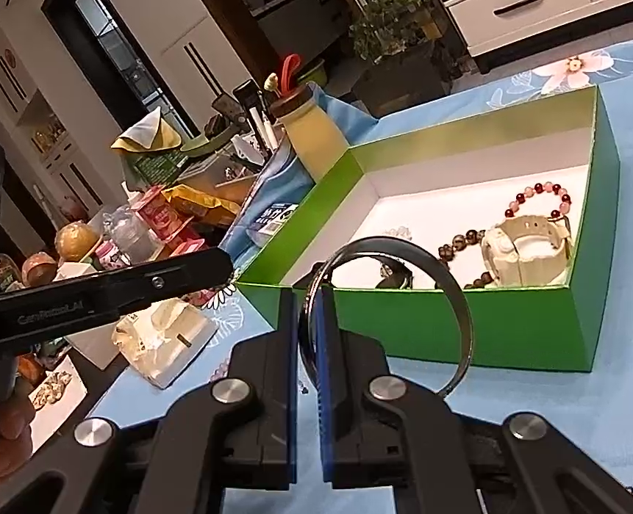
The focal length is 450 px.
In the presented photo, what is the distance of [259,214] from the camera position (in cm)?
59.8

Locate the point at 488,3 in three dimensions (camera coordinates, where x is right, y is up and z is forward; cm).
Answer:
(71.9, 101.0, 154.1)

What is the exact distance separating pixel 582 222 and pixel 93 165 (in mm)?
4093

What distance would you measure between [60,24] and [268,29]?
208.7 centimetres

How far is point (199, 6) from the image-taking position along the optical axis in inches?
99.23

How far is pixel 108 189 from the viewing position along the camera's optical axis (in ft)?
12.280

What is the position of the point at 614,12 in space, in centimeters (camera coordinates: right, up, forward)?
(123.1, 92.8, 133.7)

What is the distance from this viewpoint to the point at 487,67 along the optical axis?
178.5cm

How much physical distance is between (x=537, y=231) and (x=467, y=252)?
6.4cm

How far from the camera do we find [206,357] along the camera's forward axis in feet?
1.498

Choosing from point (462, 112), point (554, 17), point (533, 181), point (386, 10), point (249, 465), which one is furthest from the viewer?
point (386, 10)

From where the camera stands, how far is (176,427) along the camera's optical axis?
74mm

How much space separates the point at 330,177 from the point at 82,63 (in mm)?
4050

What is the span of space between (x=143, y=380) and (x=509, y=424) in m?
0.484

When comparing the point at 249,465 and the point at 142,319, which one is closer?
the point at 249,465

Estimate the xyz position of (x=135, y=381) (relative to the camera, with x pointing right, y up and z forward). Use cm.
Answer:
(-20.9, -15.3, 49.1)

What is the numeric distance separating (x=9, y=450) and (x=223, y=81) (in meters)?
3.067

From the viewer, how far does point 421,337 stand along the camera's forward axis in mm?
277

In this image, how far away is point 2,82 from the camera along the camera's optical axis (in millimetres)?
3461

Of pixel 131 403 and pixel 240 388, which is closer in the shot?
pixel 240 388

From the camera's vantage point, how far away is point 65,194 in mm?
4206

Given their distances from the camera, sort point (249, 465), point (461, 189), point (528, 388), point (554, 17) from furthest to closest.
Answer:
1. point (554, 17)
2. point (461, 189)
3. point (528, 388)
4. point (249, 465)

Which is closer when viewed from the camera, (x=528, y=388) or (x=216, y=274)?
(x=216, y=274)
